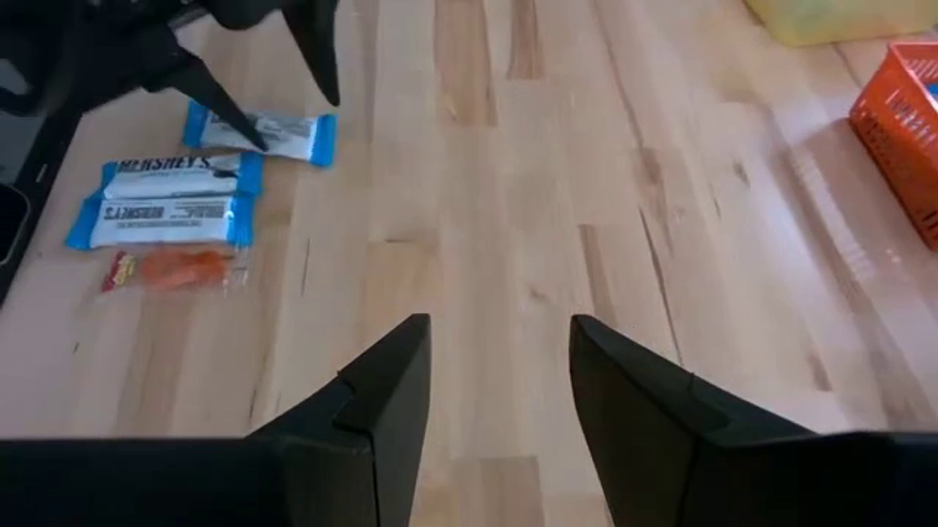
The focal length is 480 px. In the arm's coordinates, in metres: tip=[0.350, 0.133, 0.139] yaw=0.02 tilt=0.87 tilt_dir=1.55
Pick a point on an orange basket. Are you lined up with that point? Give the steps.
Orange basket: pixel (894, 111)
Going straight down, the gripper lands at: (477, 441)
Offset right in the image ≈ 0.291 m
Offset up in the image ≈ 0.214 m
Image right, in the arm's axes = (cos(yaw), sin(yaw)) = (cos(0.02), sin(0.02)) = (1.000, 0.020)
Image up, in the arm's axes = (-sin(yaw), cos(yaw)) = (-0.020, 1.000)
Move = offset right × image right + offset up × image up = 0.291 × (1.000, 0.020) + 0.214 × (-0.020, 1.000) = (0.287, 0.220) m
Target = tip + move = (0.350, 0.133) + (0.287, 0.220) = (0.637, 0.353) m
Length of the move = √(0.287² + 0.220²) = 0.362 m
Lined up (within 0.02 m)? 0.362 ≥ 0.02, so no
